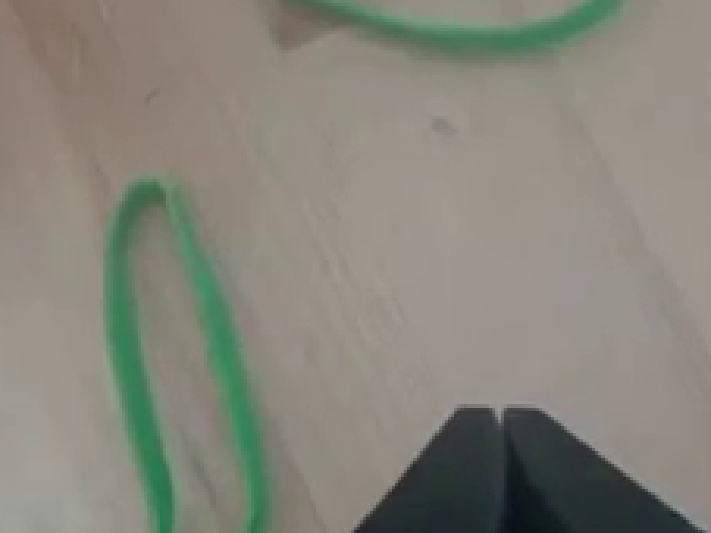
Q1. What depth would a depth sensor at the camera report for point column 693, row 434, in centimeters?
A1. Roughly 17.7 centimeters

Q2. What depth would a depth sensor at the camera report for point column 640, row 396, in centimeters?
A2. Roughly 18.0 centimeters

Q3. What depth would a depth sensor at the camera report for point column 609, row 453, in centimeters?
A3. Roughly 17.8 centimeters

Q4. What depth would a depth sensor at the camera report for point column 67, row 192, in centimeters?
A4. Roughly 20.5 centimeters

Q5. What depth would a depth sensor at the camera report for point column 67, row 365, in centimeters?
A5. Roughly 19.5 centimeters

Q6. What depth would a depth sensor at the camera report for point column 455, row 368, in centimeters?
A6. Roughly 18.5 centimeters

